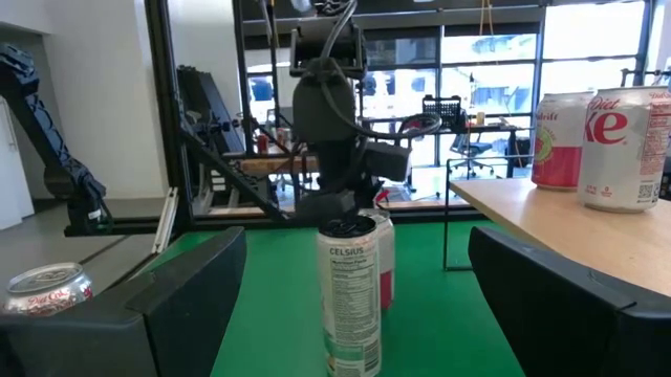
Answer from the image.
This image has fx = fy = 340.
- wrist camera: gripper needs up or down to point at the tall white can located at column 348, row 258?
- Down
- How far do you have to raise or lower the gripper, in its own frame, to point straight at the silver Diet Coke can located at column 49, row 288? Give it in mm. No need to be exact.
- Down: 137 millimeters
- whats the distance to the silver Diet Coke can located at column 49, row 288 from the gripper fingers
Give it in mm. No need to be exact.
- 340 millimeters
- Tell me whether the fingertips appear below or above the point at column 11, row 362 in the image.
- Above
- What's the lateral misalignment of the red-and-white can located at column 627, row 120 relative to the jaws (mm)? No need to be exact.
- Right: 269 millimeters
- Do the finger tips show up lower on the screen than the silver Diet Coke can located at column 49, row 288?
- No
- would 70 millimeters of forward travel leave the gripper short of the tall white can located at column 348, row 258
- Yes
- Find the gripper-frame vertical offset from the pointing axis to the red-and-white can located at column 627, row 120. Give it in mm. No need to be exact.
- Up: 2 millimeters
